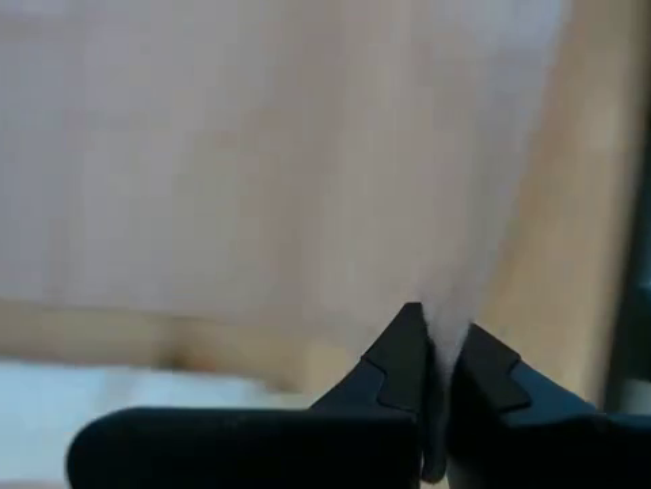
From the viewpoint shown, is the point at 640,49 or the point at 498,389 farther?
the point at 640,49

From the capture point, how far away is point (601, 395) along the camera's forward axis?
183 millimetres

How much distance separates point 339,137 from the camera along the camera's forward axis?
0.616 feet

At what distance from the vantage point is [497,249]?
185mm

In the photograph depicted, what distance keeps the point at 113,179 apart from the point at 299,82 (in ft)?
0.288

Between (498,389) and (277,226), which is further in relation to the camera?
(277,226)

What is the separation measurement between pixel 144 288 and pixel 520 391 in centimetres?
16.8

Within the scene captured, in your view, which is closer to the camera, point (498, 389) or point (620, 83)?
point (498, 389)

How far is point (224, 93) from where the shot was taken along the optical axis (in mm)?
190

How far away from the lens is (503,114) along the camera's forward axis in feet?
0.603

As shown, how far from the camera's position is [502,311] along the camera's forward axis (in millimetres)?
185

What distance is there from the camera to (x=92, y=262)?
194 mm

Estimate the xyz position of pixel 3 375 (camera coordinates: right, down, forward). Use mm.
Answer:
(-126, 52, 185)

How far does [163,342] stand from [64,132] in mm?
97

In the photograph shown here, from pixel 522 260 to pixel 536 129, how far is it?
0.188 feet

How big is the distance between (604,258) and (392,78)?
12.2cm

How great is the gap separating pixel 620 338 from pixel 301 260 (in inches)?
5.74

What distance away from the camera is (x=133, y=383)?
0.612 feet

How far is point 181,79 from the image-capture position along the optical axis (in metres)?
0.191

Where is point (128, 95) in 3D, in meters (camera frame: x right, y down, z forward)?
(-0.081, -0.062, 0.192)

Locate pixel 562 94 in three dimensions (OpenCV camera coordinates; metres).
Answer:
(0.104, -0.066, 0.182)
